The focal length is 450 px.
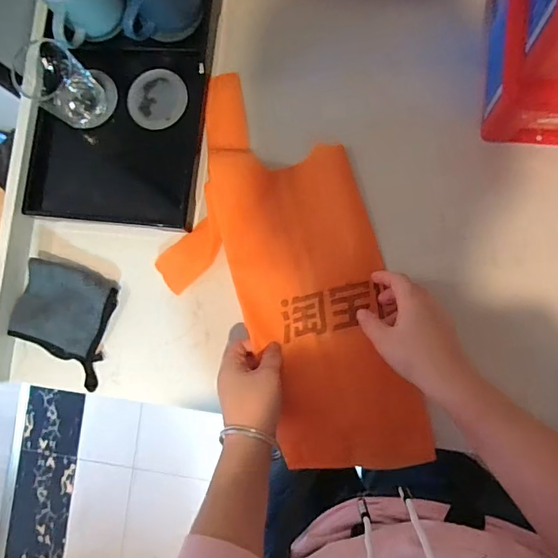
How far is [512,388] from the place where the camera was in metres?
0.488

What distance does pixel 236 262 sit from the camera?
0.523m

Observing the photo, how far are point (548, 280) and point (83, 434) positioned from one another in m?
1.445

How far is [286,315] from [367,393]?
4.81 inches

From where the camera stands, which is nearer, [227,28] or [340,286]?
[340,286]

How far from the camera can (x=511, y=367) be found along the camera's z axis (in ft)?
1.615

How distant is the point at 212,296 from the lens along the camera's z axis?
547mm

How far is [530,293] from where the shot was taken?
500 millimetres

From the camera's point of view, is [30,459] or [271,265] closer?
[271,265]

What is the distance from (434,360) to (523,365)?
0.160m

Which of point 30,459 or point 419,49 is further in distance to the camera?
point 30,459

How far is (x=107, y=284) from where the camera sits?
1.864 ft

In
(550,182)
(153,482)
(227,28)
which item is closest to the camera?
(550,182)

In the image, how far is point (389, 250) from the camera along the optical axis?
0.523 metres

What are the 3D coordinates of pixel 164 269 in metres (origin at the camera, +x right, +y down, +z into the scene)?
(-0.141, -0.011, 0.553)

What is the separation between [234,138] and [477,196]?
0.306m

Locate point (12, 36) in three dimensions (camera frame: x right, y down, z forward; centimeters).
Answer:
(-34.1, -31.1, 57.3)

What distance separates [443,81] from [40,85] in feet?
1.699

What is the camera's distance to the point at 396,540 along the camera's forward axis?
0.326m

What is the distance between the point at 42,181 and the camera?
613 millimetres

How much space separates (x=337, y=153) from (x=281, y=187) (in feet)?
0.262

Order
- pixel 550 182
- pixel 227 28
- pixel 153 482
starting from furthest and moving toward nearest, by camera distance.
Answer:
1. pixel 153 482
2. pixel 227 28
3. pixel 550 182

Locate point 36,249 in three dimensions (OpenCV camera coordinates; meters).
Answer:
(-0.326, -0.040, 0.603)
